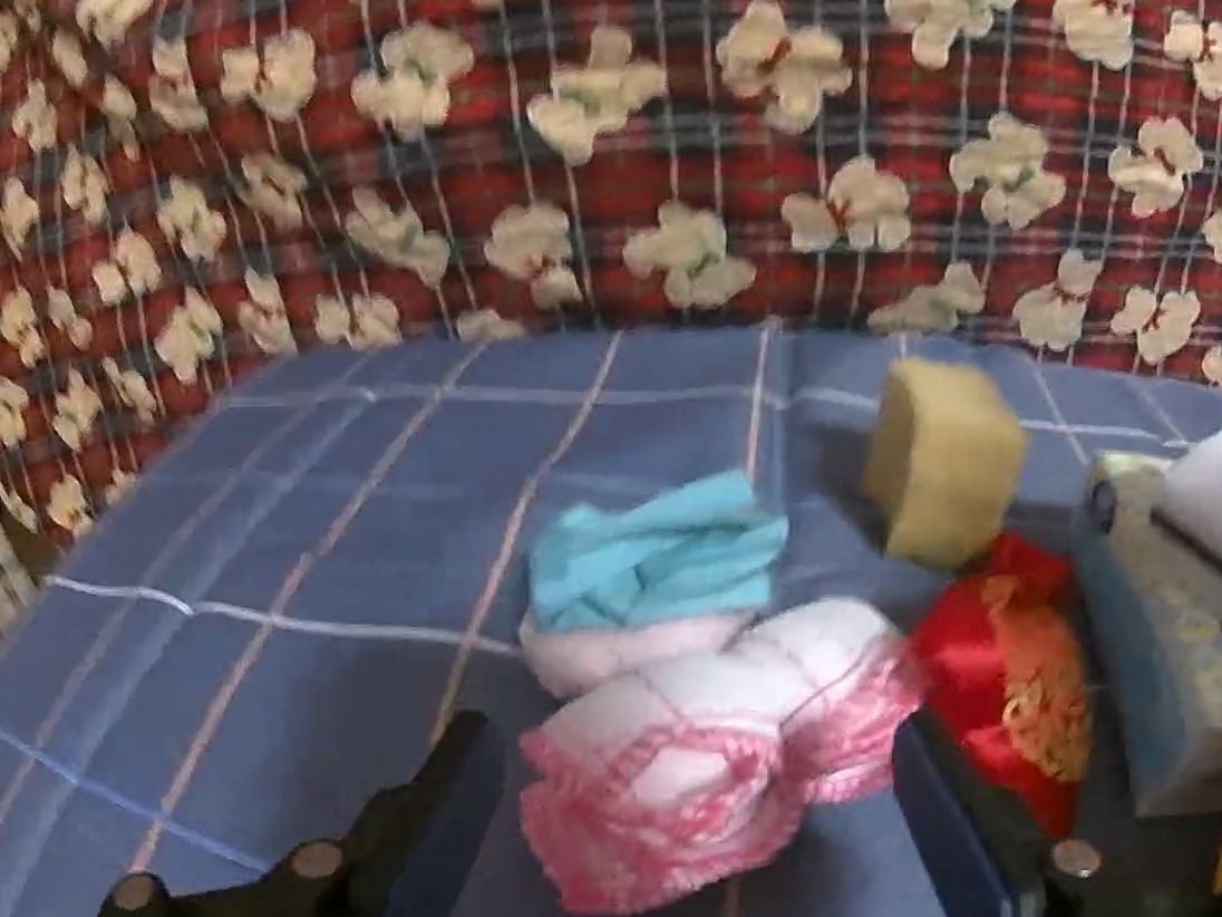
Would the yellow sponge need a longer hook than the tissue pack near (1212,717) to pull it in to the camera?
Answer: yes
After rotating the image 360 degrees, is the red satin pouch on the right or left of the tissue pack?
Answer: left
If this were one lens of a stereo pair, which would show the smaller disparity between left and right images: the yellow sponge or the tissue pack?
Answer: the yellow sponge
Cutting the photo along a vertical line between the tissue pack and the red satin pouch, which half, right or left, would the red satin pouch end up in?
Answer: left
A person stands in front of the camera, facing it. Which of their hands, left or right, is nearer to the yellow sponge?
Answer: left
After a vertical flip of this frame, where would the yellow sponge appear: right or left?
Answer: right
